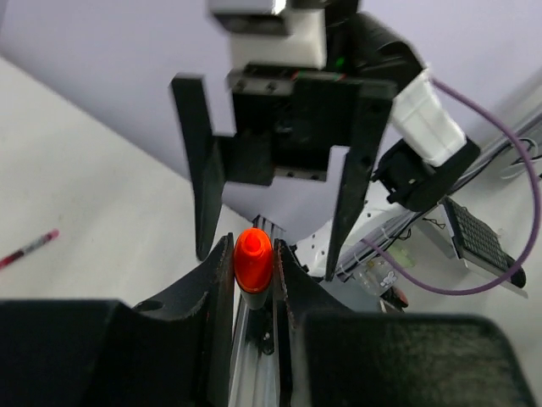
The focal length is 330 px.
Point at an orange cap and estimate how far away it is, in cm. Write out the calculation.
Location: (252, 252)
Opposite edges: (253, 228), (253, 292)
Span in pixels = 292 − 228 = 64 px
True span ≈ 2.6 cm
Distance from the camera = focal length × true span / span in pixels = 330 × 2.6 / 64 = 13.4 cm
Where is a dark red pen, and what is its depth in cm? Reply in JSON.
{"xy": [49, 236], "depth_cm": 48.3}
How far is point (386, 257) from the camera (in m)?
0.834
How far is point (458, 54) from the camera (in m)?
0.706
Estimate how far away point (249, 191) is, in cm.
87.2
